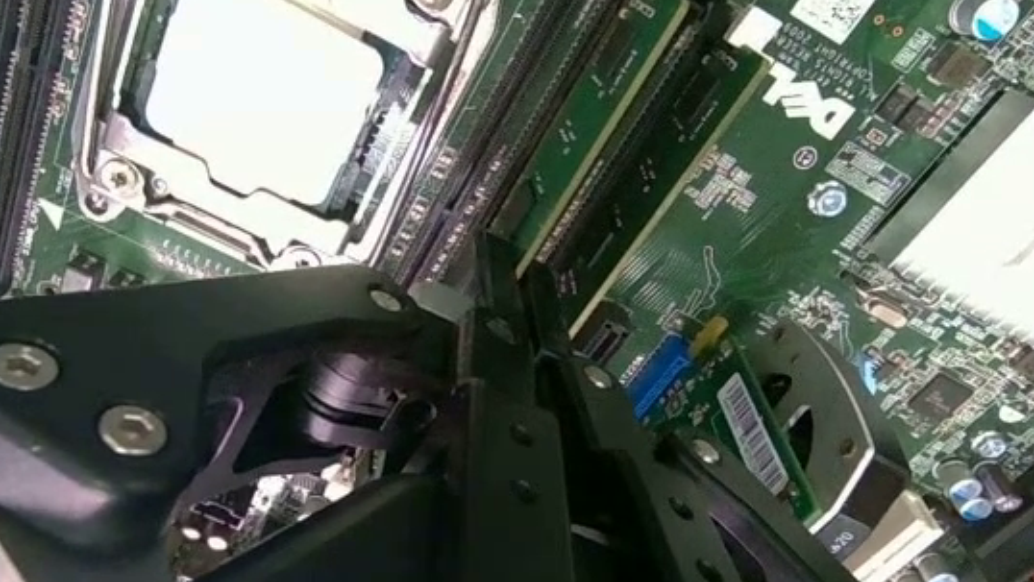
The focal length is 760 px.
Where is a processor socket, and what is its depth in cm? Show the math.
Location: (304, 39)
Opposite edges: (128, 16), (452, 111)
Size in pixels = √((452 - 128)² + (111 - 16)²) = 338 px
Real size ≈ 7.0 cm
Depth = focal length · real size / size in pixels = 760 · 7.0 / 338 = 15.7 cm
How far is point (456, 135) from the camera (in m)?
0.167
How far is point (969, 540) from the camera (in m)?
0.208
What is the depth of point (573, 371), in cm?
12.7
